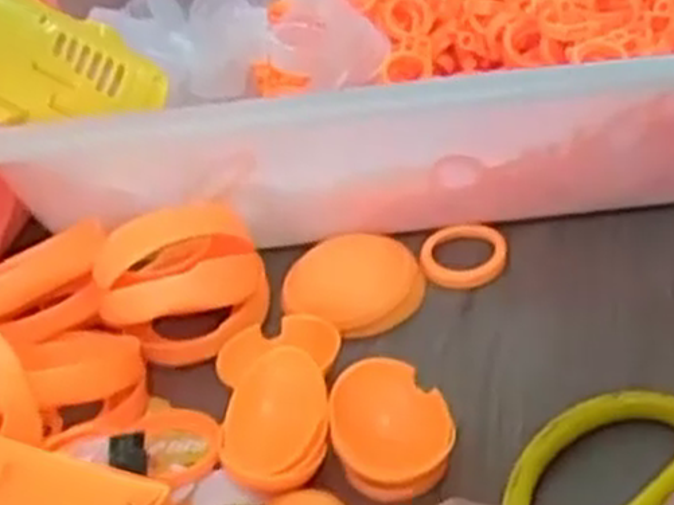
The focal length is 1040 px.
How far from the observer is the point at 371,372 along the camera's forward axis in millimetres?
354

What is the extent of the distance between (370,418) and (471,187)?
0.11 m

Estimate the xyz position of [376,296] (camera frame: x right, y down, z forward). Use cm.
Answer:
(1.5, 1.7, 40.9)

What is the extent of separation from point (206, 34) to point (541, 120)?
20.5 cm

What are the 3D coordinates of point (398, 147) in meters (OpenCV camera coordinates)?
(0.024, -0.040, 0.398)

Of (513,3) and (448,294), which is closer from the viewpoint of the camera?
(448,294)

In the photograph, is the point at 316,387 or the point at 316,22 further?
the point at 316,22

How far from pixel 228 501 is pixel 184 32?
0.859 feet

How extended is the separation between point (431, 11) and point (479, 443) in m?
0.22

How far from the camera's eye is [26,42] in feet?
1.34

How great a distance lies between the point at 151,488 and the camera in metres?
0.29

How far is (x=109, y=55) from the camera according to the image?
0.42 meters

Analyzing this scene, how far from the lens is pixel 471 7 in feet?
1.56

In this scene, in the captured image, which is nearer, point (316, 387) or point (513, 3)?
point (316, 387)

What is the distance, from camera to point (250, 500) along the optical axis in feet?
1.14

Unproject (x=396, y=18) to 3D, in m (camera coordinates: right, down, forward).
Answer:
(0.028, -0.113, 0.495)

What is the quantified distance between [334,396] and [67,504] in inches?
3.75

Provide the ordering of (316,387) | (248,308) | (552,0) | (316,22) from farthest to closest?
(316,22) > (552,0) > (248,308) > (316,387)

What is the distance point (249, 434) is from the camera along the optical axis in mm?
351

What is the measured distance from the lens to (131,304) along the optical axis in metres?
0.39

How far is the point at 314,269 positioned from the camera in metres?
0.42

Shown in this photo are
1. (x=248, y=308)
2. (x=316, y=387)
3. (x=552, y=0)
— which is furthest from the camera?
(x=552, y=0)
